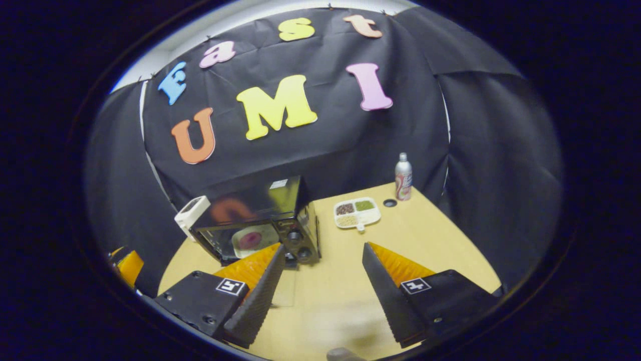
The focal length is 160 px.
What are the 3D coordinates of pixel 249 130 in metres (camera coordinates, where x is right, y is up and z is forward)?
(-0.346, 0.289, 0.676)

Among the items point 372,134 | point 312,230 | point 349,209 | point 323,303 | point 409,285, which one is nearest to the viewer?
point 409,285

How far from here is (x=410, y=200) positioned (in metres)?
0.567

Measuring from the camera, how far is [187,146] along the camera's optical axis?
2.171 feet

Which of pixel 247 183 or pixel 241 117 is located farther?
pixel 247 183

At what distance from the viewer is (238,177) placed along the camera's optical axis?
77.0 centimetres

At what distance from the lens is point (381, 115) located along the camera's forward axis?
66.4 centimetres

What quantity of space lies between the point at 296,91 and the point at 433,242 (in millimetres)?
848

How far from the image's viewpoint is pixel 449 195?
78.0cm

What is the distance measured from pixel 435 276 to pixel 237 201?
50.2cm

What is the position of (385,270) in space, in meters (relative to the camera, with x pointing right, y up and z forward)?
(0.044, -0.067, 0.088)

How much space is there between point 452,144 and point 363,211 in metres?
0.720

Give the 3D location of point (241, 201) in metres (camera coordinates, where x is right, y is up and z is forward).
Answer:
(-0.242, -0.060, 0.440)

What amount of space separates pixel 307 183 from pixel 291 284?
0.550m

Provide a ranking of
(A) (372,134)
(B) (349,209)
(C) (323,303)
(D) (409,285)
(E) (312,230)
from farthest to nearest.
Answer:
(A) (372,134)
(B) (349,209)
(E) (312,230)
(C) (323,303)
(D) (409,285)

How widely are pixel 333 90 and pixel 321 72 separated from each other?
5.01 inches

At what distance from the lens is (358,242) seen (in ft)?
1.447

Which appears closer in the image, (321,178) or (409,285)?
(409,285)

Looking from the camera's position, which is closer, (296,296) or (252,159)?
(296,296)

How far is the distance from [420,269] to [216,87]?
975 millimetres

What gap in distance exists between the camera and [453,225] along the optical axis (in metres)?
0.371

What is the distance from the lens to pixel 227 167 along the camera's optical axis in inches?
29.23

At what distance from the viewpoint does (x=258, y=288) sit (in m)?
0.070
